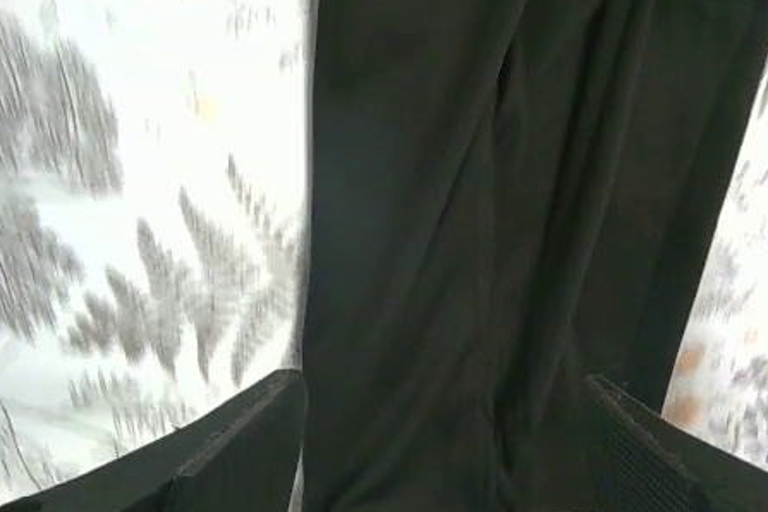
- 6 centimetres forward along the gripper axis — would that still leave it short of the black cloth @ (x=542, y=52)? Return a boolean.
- true
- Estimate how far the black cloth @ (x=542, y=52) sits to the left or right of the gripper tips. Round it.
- Maybe 4 centimetres right.
